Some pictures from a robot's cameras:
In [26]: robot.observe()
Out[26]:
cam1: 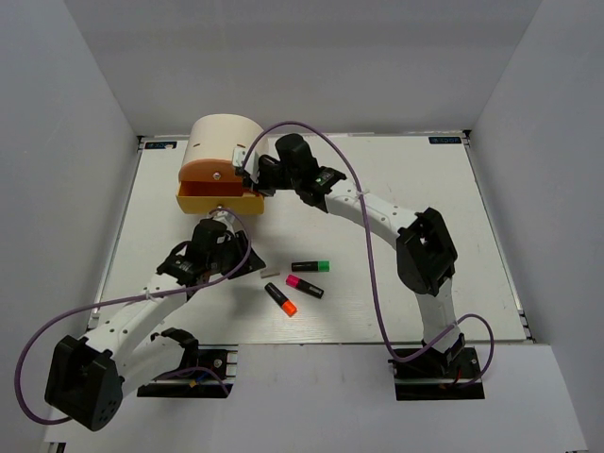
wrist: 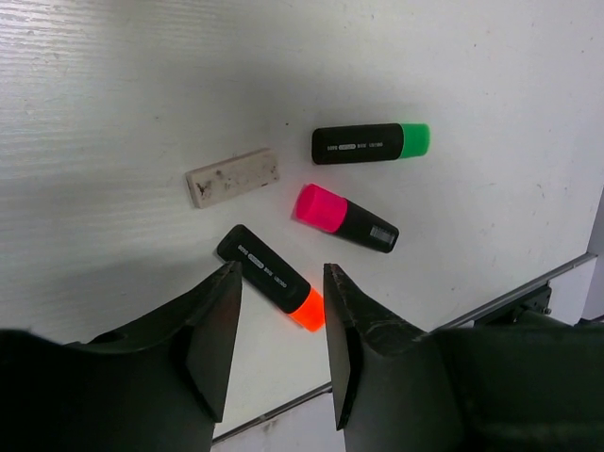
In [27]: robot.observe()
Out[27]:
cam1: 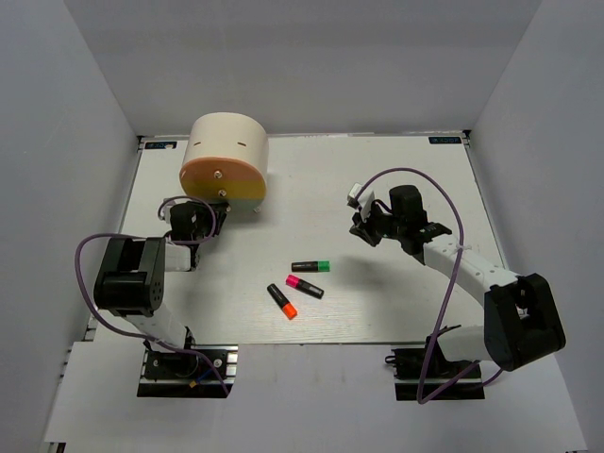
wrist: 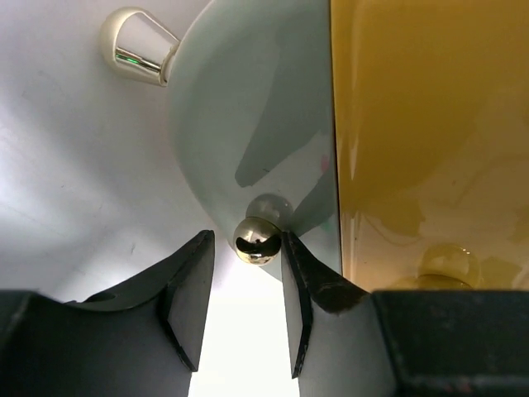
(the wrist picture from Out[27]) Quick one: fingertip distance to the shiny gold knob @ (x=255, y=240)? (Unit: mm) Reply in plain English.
12 millimetres.
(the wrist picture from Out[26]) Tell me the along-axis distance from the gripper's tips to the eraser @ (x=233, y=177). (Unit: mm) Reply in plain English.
75 millimetres or so.
